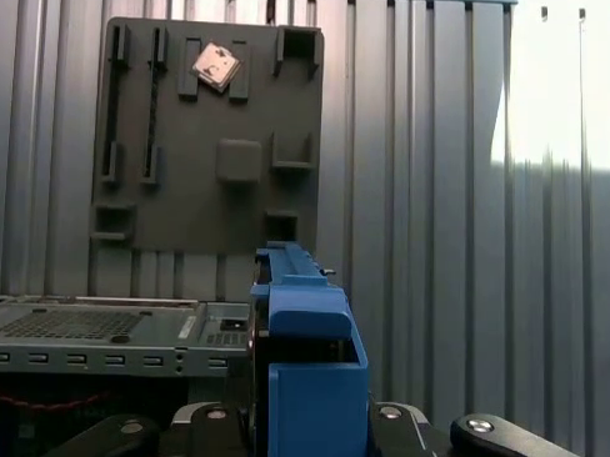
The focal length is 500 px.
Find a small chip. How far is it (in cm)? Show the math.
Position in the image: (215, 68)
Edge pixels: (199, 55), (232, 77)
Span in pixels = √((232 - 199)² + (77 - 55)²) = 40 px
Actual span ≈ 3.7 cm
Depth = focal length × actual span / span in pixels = 500 × 3.7 / 40 = 46.2 cm
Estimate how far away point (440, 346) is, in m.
0.471
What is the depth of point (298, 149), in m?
0.467
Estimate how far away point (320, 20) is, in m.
0.487
